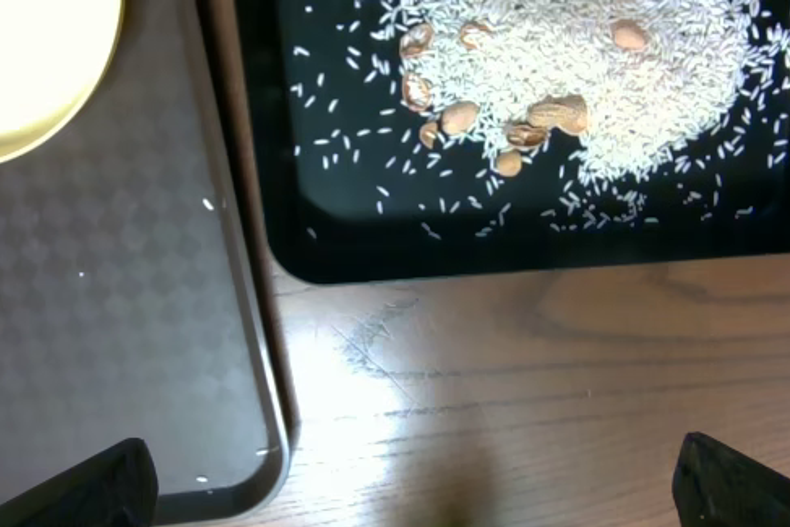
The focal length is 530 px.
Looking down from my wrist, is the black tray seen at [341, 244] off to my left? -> yes
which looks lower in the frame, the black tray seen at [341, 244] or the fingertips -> the fingertips
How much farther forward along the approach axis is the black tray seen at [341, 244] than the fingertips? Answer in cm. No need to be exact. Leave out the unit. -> 19
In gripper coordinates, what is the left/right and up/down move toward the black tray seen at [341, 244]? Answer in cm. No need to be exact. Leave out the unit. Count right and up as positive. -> -3, -2
